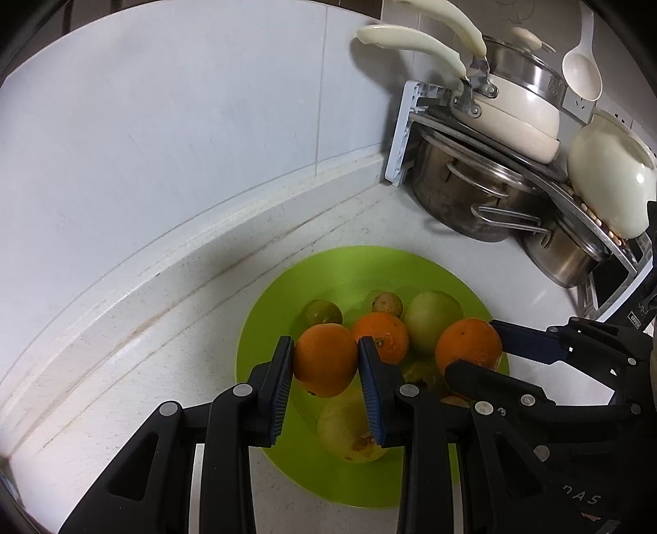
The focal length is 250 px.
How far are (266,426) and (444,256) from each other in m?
0.267

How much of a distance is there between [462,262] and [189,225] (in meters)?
0.289

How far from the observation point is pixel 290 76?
16.3 cm

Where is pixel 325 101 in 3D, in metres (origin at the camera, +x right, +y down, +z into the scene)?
(-0.001, -0.179, 0.209)

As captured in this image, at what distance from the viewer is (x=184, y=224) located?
0.184 metres

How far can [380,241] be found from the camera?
0.909ft

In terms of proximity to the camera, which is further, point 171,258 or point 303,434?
point 171,258

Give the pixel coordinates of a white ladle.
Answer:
[583, 66]

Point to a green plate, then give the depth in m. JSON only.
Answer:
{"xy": [349, 267], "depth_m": 0.227}

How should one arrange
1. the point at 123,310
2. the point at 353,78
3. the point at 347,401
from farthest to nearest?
the point at 353,78
the point at 123,310
the point at 347,401

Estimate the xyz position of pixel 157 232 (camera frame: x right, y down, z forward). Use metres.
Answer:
(-0.135, -0.037, 0.166)

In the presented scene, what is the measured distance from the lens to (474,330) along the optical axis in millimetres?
116

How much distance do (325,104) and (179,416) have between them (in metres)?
0.271

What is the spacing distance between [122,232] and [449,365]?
228 millimetres

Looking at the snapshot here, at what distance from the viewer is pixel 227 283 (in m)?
0.224

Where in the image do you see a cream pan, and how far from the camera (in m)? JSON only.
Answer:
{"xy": [509, 111], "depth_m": 0.180}

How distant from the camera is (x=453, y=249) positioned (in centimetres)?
28.1

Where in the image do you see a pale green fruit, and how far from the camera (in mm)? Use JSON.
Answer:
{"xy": [435, 318], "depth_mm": 162}

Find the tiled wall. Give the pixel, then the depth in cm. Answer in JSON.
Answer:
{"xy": [185, 123], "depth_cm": 13.1}

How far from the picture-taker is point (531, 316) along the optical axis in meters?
0.224

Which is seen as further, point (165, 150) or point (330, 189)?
point (330, 189)

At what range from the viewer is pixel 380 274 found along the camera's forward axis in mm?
229

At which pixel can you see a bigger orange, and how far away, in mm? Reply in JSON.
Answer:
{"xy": [468, 347], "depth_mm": 112}
